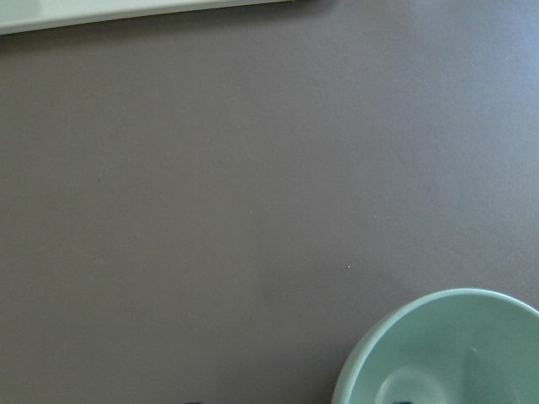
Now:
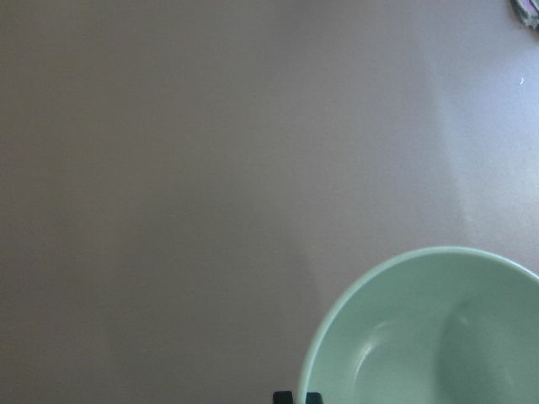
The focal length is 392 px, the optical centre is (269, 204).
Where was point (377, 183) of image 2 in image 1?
out of view
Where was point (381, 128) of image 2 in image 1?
out of view
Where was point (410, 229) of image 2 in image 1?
out of view
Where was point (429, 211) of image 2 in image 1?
out of view
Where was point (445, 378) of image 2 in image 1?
out of view
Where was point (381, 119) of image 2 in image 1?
out of view
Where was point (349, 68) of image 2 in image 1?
out of view
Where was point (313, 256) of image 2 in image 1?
out of view
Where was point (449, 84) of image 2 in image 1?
out of view
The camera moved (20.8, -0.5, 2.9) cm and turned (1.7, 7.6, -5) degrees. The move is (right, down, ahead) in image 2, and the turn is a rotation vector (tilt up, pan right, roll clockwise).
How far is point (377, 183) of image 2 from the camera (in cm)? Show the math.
Same point in image 1: out of view, so can't triangulate
Depth ≈ 32.9 cm
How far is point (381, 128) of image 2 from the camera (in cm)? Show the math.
Same point in image 1: out of view, so can't triangulate
Depth ≈ 34.5 cm
